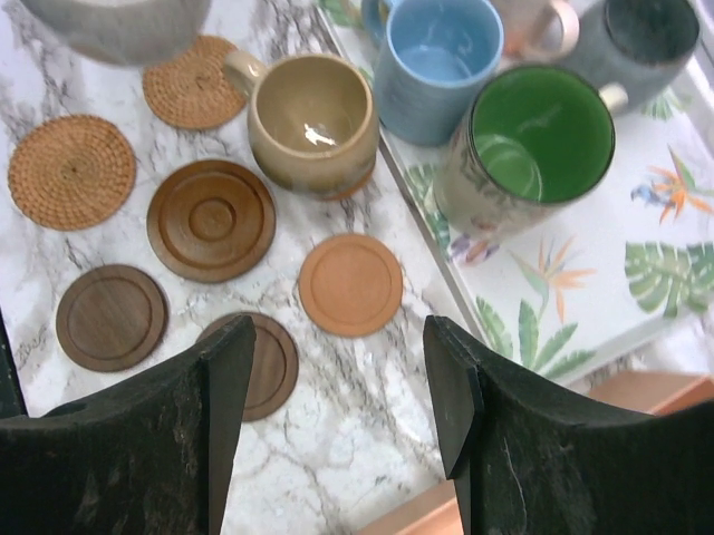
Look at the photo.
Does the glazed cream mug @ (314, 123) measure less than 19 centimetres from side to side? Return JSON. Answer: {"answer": true}
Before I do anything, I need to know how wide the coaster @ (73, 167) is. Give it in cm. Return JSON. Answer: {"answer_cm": 11}
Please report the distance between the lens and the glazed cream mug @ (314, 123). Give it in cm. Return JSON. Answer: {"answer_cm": 39}
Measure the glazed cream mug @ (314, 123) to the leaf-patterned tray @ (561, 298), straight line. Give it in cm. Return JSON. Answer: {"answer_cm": 27}
